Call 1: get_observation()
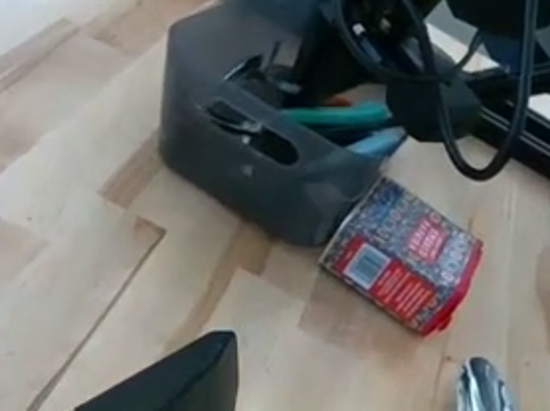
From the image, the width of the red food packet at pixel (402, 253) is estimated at 81 millimeters.
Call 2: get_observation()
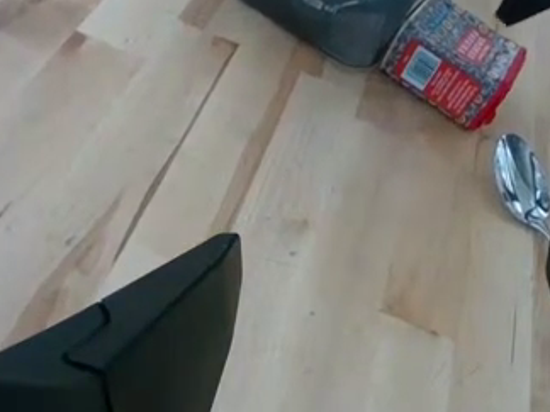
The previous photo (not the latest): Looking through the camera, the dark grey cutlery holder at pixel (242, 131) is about 344 millimeters away.
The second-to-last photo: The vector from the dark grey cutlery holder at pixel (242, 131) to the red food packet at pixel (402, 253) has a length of 111 millimeters.
